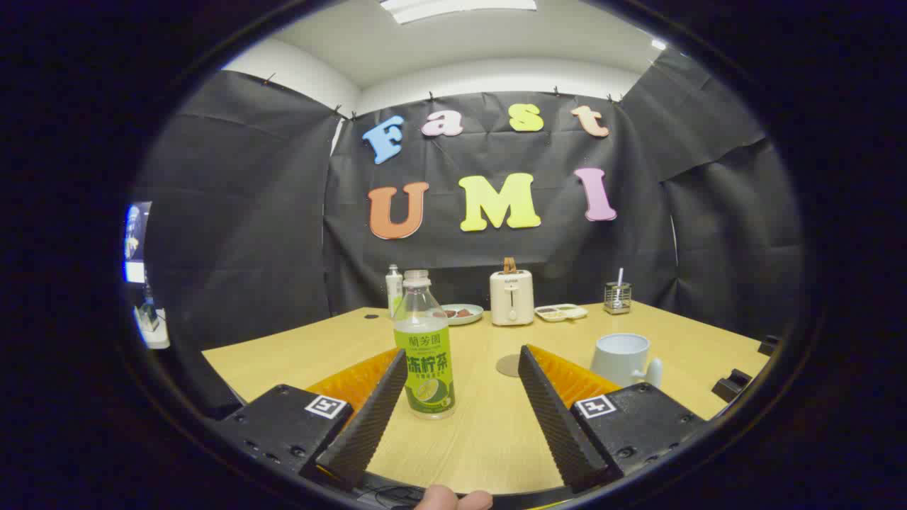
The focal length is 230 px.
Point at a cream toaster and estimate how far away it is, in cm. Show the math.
Location: (511, 298)
Opposite edges: (490, 292), (533, 290)
Size in pixels = √((533 - 490)² + (292 - 290)²) = 43 px
Real size ≈ 12.0 cm
Depth = focal length × real size / size in pixels = 230 × 12.0 / 43 = 64.2 cm
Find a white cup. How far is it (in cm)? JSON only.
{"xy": [623, 359], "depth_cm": 19.2}
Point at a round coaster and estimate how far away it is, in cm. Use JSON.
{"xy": [508, 365], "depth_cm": 35.5}
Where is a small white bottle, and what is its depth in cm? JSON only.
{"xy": [394, 289], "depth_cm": 70.8}
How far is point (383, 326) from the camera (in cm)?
62.8
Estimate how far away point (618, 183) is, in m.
0.81
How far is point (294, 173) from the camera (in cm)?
76.9
